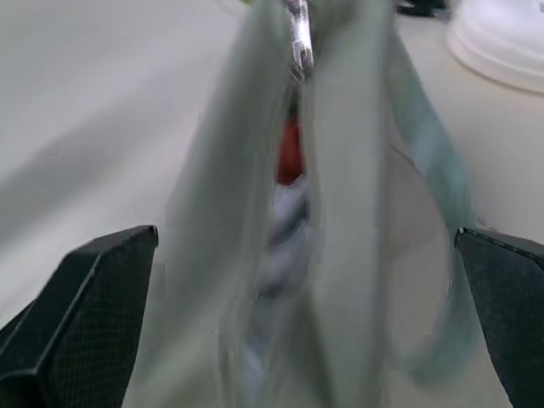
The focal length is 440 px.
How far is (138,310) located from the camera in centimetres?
8.7

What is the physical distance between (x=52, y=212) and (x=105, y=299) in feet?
1.064

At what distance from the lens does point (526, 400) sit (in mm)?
75

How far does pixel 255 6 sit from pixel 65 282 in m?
0.151

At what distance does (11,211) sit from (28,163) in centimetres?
5.0

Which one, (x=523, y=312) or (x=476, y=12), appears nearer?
(x=523, y=312)

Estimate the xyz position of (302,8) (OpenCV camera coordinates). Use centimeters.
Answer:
(1.3, -8.2, 18.5)

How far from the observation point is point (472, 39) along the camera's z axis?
1.274 ft

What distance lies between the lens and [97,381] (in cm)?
6.8

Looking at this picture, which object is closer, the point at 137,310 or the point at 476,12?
the point at 137,310

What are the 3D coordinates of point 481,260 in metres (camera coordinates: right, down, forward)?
(0.044, 0.012, 0.093)

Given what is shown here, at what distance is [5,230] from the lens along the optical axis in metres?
0.353

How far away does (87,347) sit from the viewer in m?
0.065

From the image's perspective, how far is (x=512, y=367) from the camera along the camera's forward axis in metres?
0.080

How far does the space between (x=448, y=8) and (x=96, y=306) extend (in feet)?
1.621

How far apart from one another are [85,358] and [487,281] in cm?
7.7

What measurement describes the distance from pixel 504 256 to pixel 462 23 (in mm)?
379

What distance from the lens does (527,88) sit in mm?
374

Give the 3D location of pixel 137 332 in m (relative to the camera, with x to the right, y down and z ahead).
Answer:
(-0.026, 0.025, 0.086)

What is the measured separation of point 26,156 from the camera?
39.5 centimetres
